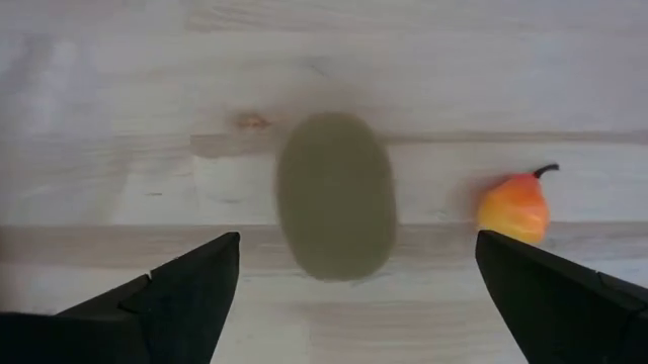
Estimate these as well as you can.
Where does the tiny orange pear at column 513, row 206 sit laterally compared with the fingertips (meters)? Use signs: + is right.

0.073

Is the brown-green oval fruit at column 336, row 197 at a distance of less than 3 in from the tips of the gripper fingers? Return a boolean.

true

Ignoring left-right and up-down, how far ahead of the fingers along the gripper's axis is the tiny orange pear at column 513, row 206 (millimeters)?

37

